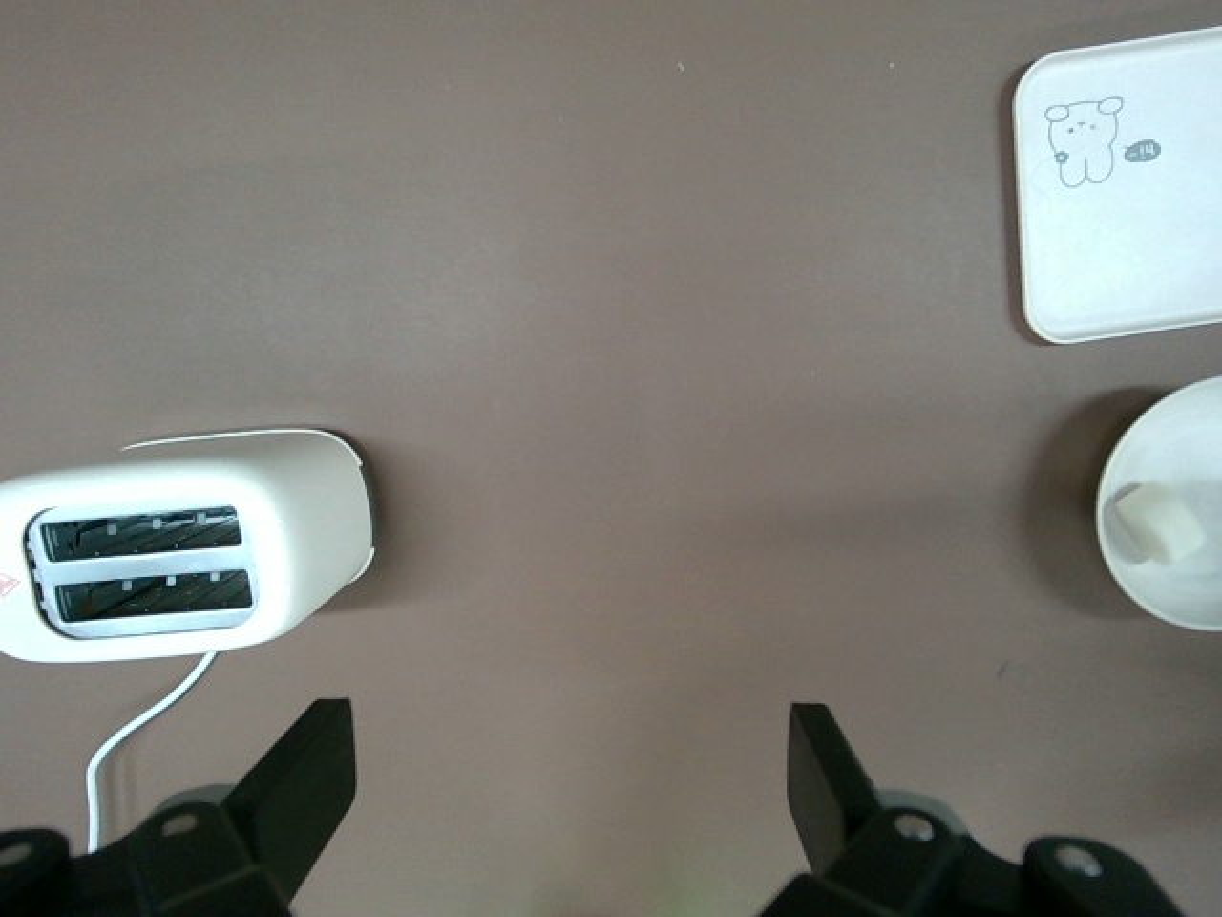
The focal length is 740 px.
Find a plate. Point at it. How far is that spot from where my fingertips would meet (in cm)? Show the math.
Where the fingertips would meet: at (570, 746), depth ≈ 16.4 cm
Plate: at (1184, 564), depth ≈ 63.5 cm
Ahead = object depth − fingertip depth = 63.5 − 16.4 = 47.1 cm
Right of the fingertips ≈ 50.2 cm
Down from the fingertips ≈ 2.2 cm
Distance = √(ahead² + right² + down²) = √(47.1² + 50.2² + 2.2²) = 68.9 cm
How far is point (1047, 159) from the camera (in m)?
0.578
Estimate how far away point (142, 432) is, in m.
0.621
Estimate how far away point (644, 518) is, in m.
0.632
